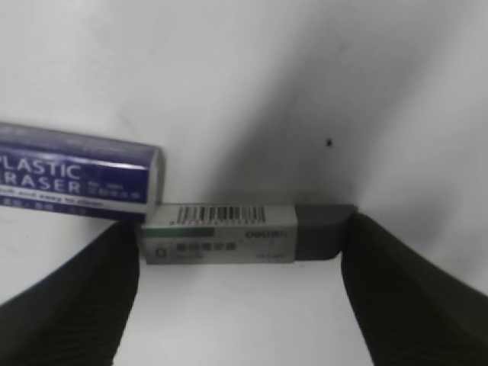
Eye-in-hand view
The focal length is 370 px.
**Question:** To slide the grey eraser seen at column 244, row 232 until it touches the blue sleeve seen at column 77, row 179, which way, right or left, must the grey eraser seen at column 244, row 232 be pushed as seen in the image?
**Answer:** Left

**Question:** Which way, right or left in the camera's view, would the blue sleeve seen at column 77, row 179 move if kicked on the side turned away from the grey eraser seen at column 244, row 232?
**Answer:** Right

